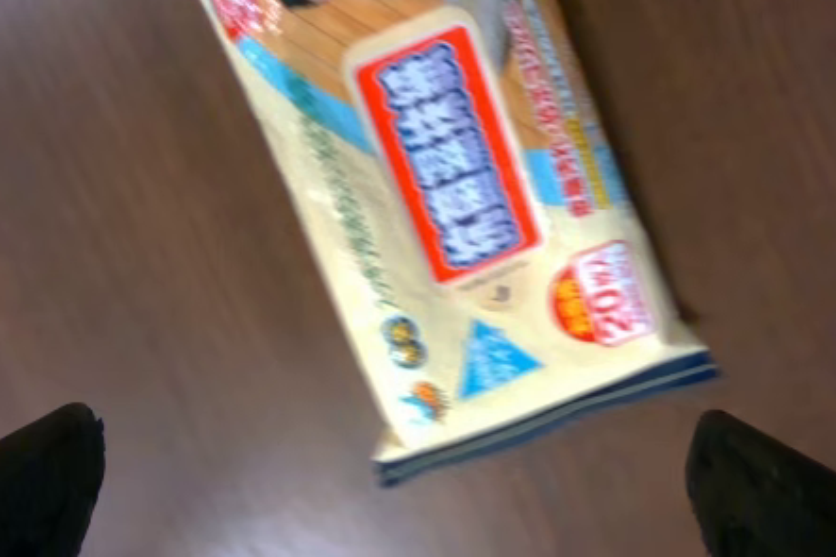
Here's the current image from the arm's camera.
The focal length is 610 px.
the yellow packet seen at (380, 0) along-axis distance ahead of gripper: 0.16 meters
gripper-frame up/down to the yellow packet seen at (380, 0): up by 0.05 meters
